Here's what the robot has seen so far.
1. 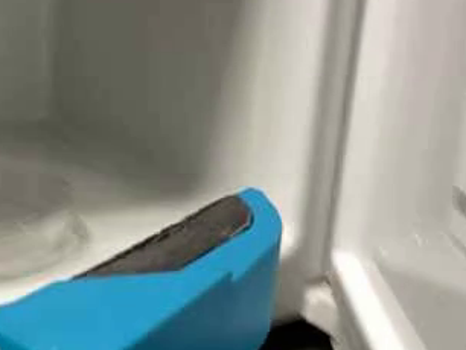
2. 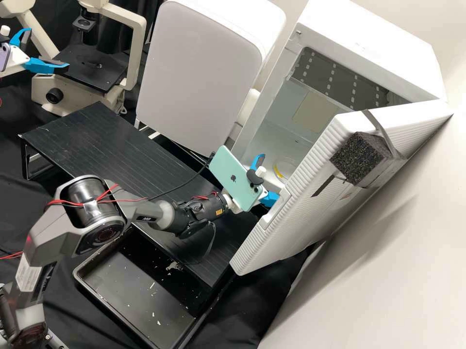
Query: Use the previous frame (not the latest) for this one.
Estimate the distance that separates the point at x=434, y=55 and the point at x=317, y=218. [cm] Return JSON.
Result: {"answer_cm": 8.7}
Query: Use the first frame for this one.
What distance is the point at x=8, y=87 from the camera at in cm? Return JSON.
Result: {"answer_cm": 44.9}
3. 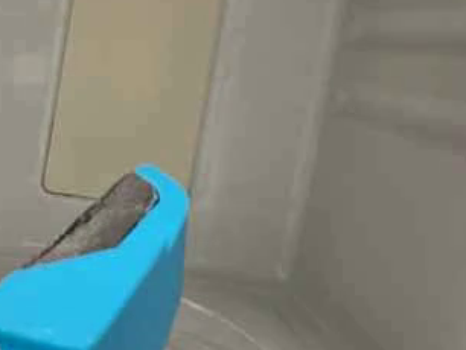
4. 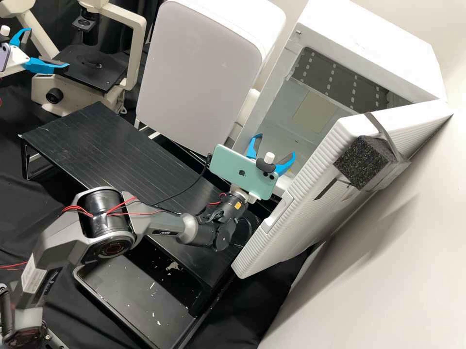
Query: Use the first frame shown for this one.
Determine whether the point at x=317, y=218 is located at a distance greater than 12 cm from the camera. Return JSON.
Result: {"answer": true}
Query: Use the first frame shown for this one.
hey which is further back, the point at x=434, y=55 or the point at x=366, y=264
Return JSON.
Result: {"answer": "point at x=366, y=264"}
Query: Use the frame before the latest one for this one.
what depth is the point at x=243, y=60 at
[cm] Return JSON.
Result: {"answer_cm": 43.5}
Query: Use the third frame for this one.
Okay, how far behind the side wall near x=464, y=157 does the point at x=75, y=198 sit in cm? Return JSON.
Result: {"answer_cm": 11.5}
